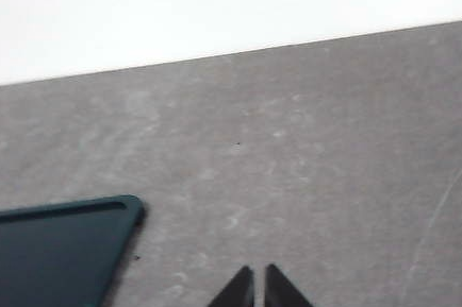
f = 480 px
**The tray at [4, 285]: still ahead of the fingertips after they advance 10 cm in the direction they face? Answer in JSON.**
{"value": true}

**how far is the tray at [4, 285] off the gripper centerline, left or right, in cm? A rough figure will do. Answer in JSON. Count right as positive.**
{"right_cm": -18}

